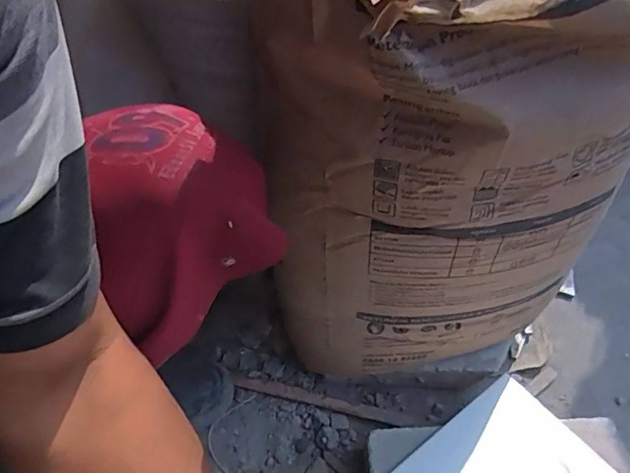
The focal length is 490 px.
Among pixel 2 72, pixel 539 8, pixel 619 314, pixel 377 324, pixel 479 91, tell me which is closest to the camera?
pixel 2 72

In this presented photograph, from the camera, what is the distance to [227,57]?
0.531m

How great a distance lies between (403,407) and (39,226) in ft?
1.859

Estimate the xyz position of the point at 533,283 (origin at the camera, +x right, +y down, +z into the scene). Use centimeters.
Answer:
(21.6, 4.7, 48.9)

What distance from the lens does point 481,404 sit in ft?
1.954

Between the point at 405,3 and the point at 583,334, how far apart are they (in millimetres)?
653

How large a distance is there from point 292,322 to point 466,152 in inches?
14.07

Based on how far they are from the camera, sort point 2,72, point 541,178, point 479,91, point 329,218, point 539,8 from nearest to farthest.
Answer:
point 2,72
point 539,8
point 479,91
point 541,178
point 329,218

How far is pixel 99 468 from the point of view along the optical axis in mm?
271

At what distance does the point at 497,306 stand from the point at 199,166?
353 mm

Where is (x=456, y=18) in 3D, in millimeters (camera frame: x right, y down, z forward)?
(78, -121, 274)

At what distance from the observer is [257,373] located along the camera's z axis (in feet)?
2.222

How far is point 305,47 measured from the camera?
1.080ft

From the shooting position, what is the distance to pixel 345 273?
0.472m

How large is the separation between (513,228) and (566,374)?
0.394 meters

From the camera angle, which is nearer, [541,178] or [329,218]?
[541,178]

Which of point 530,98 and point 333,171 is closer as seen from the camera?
point 530,98

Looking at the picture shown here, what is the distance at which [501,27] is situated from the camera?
0.294m

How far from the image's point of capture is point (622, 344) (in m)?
0.707

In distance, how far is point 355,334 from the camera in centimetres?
55.0

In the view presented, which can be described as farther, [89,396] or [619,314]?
[619,314]

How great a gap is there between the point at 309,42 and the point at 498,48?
0.388 feet

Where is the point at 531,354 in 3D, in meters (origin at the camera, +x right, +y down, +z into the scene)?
(0.305, 0.167, 0.697)
